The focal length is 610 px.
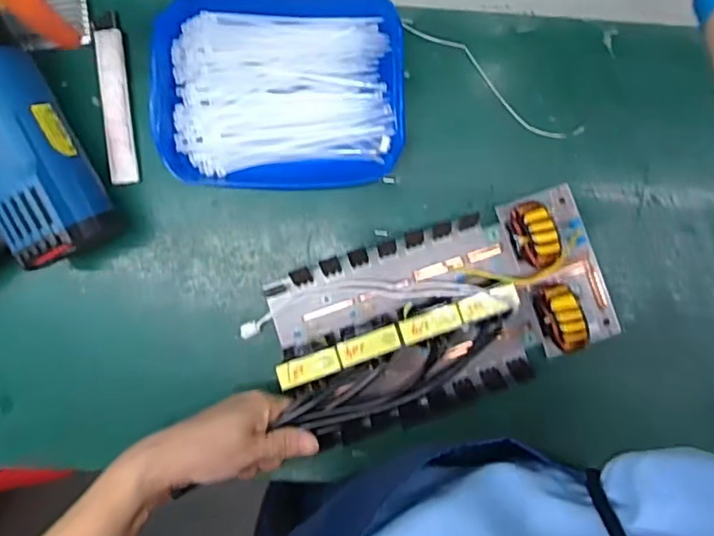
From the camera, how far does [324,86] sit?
488 mm

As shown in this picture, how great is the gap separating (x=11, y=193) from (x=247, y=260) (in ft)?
0.566

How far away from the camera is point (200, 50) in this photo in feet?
1.573

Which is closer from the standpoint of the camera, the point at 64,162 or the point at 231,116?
the point at 64,162

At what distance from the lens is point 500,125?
0.500 metres

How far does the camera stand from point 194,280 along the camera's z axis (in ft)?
1.657

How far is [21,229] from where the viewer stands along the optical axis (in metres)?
0.428

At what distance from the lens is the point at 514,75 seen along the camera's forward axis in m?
0.504

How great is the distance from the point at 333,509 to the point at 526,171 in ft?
1.026

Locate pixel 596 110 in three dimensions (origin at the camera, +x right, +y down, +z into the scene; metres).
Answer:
(0.207, -0.137, 0.502)

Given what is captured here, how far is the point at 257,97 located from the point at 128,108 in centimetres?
10.6

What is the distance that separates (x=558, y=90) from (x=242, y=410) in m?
0.360

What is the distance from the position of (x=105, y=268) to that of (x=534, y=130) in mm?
371

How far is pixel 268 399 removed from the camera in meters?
0.437

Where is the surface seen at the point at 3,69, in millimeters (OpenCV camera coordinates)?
(-247, -140, 426)

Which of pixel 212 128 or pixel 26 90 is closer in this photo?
pixel 26 90

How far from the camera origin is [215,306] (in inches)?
19.88

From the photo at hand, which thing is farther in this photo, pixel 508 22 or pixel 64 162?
pixel 508 22

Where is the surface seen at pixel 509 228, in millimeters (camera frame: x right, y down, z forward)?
(125, -34, 489)

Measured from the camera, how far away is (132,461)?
1.296 feet

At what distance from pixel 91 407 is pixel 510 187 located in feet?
1.259
